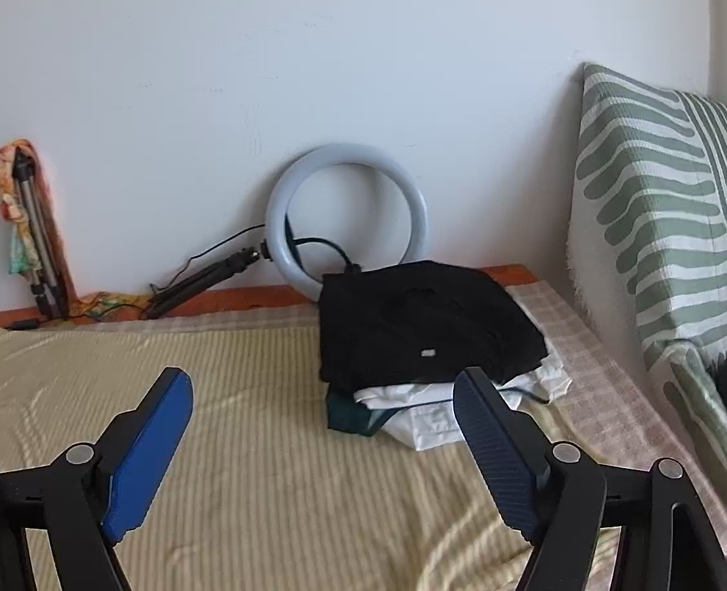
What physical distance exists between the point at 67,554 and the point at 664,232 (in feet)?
2.319

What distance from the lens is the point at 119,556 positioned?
0.874 ft

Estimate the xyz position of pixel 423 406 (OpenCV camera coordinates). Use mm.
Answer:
(65, 119, 414)

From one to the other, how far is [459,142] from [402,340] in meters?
0.357

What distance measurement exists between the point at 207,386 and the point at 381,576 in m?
0.310

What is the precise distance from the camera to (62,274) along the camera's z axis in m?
0.541

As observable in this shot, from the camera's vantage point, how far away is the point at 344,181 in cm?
59.9

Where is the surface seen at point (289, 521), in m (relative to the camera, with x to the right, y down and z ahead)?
(-0.064, 0.213, 0.329)

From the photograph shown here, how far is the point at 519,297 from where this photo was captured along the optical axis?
0.652 meters

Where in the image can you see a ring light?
[347, 223]

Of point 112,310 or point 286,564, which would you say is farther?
point 112,310

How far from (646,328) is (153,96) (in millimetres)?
820

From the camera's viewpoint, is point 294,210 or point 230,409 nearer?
point 230,409

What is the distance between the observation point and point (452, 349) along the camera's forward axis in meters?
0.434

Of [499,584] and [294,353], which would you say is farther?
[294,353]

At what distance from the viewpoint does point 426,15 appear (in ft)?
1.590

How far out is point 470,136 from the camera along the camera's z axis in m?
0.604

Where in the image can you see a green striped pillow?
[675, 216]

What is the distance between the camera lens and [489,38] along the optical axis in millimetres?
517
